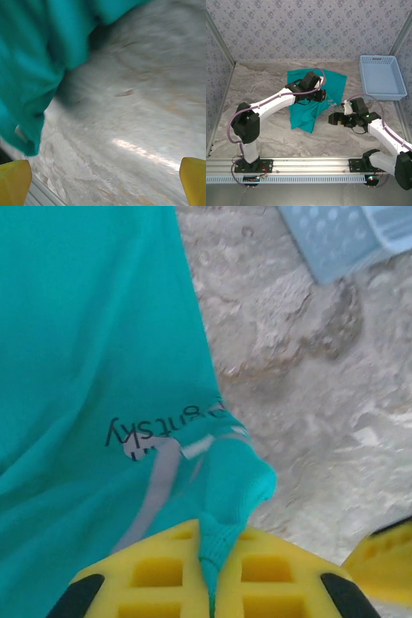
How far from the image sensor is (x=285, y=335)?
31.9cm

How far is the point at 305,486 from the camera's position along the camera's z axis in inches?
11.76

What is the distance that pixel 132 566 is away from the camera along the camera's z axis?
6.6 cm

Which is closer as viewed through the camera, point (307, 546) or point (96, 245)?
point (96, 245)

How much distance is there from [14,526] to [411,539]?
235mm

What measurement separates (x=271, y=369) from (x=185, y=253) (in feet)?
0.41

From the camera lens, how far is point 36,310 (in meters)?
0.23

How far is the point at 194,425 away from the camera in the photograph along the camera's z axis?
9.39 inches

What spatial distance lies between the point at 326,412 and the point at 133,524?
0.691 feet

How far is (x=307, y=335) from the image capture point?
330 mm

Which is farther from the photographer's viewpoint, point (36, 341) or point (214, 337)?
point (214, 337)

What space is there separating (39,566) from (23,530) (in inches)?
0.90

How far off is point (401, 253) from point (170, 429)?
0.38 m

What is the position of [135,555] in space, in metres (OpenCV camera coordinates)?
(-0.015, 0.030, 0.070)

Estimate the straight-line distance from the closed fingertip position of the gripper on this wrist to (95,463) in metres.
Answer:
0.15

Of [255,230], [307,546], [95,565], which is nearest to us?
[95,565]

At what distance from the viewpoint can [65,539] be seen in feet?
0.65

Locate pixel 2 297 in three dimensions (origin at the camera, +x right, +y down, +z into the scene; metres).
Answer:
(-0.135, -0.076, 0.220)

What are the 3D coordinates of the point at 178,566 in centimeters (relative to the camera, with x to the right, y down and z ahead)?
(-0.6, 3.2, 6.9)

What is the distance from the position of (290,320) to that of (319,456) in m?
0.13

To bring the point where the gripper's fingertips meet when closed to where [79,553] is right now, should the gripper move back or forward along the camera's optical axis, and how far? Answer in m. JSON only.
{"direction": "forward", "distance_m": 0.104}

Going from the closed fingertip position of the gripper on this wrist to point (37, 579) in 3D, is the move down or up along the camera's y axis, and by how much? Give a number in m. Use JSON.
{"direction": "down", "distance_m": 0.060}

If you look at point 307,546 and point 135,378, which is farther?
point 307,546

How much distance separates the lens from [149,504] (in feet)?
0.69

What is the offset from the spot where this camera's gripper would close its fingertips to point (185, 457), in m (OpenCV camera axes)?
(-0.015, -0.005, 0.130)

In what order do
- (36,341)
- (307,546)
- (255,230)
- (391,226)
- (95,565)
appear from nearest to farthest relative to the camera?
(95,565) < (36,341) < (307,546) < (255,230) < (391,226)

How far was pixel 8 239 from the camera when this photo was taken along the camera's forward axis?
0.23m
